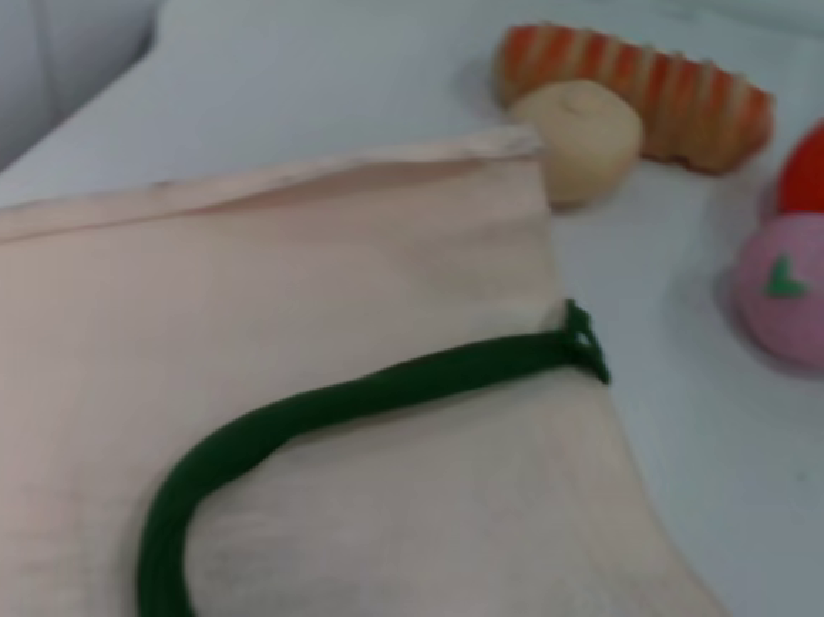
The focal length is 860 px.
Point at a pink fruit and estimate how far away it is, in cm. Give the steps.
Location: (782, 262)
Opposite edges: (779, 218), (779, 356)
Span in the image = 356 - 218 = 138 px
Real span: about 5.4 cm
Depth = focal length * real span / span in the image = 860 * 5.4 / 138 = 33.7 cm
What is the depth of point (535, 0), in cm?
53.8
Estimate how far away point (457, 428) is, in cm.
29.6
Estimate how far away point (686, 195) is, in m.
0.415
